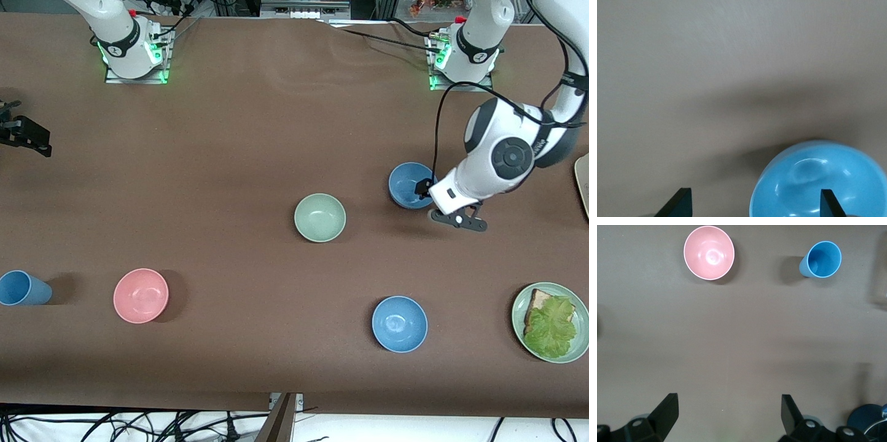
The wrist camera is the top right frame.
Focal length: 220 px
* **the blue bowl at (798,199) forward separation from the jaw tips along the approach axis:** 8.8 centimetres
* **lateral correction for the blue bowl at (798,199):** 4.3 centimetres to the right
